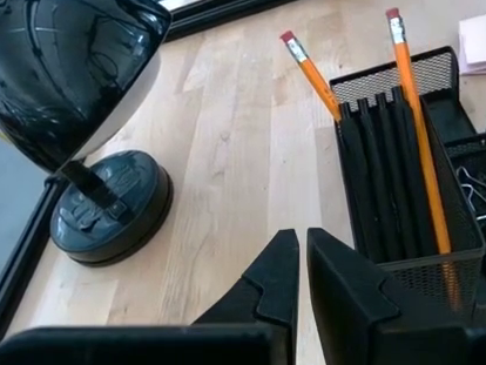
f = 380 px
Is the black gooseneck desk lamp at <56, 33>'s pixel x-coordinate greater than half the image width?
Answer:
No
If this photo were flipped top to bottom, which half would the part of the organizer at <464, 148> appear in, right or left?
Answer:
Right
Suppose someone nudged the black gooseneck desk lamp farther from the gripper. In the camera's view, would it shift left or right?
Answer:
Left
